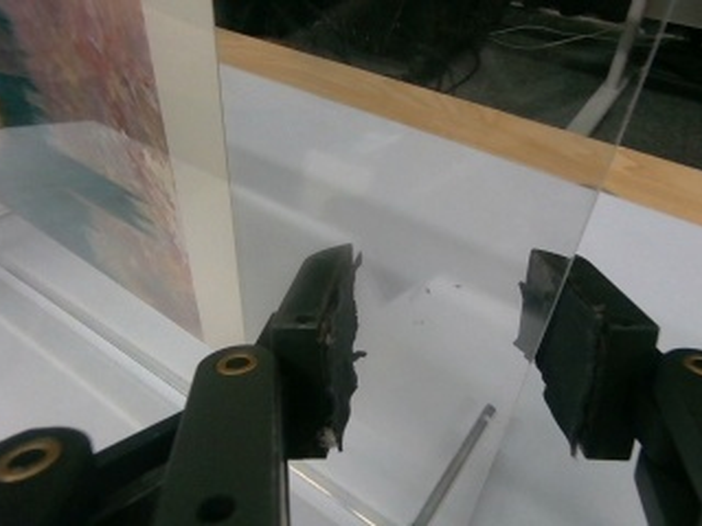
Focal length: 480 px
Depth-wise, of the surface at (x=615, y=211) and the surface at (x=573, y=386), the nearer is the surface at (x=573, y=386).
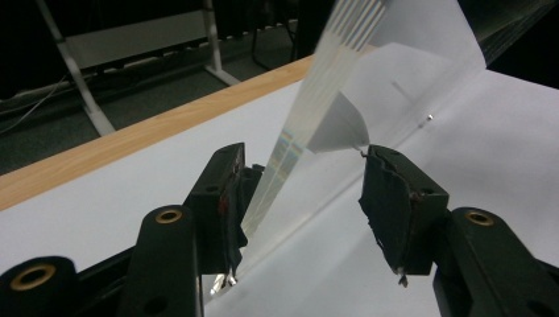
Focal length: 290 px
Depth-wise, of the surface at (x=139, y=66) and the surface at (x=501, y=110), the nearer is the surface at (x=501, y=110).
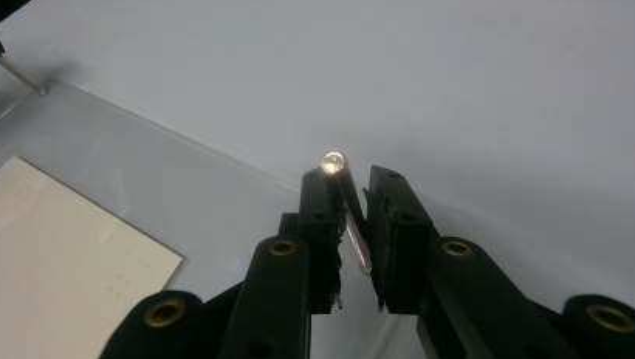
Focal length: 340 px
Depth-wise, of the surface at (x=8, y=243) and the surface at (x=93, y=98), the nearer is the surface at (x=8, y=243).
